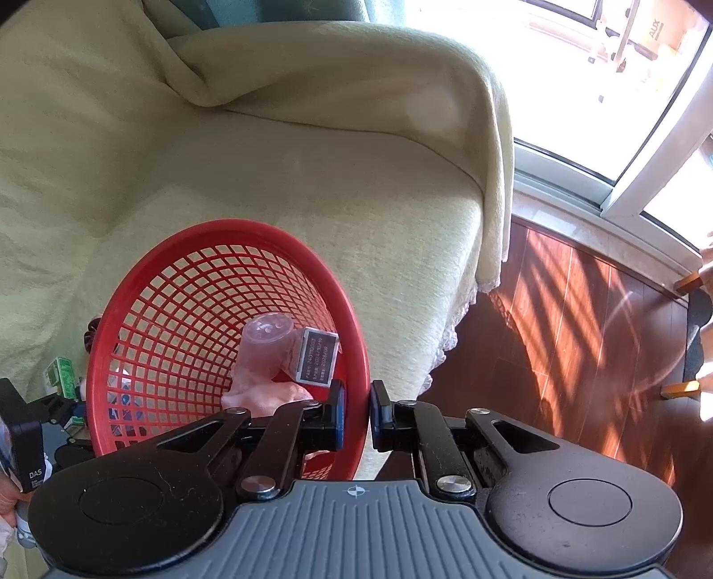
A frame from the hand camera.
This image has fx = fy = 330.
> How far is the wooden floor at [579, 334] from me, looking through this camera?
617 millimeters
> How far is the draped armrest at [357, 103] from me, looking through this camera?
379 millimeters
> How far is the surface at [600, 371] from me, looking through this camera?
586 millimeters
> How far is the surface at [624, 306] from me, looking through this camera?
609 millimeters
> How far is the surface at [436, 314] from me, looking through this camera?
350 millimeters
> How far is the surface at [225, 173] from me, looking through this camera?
433 millimeters
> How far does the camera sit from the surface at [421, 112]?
355 millimeters
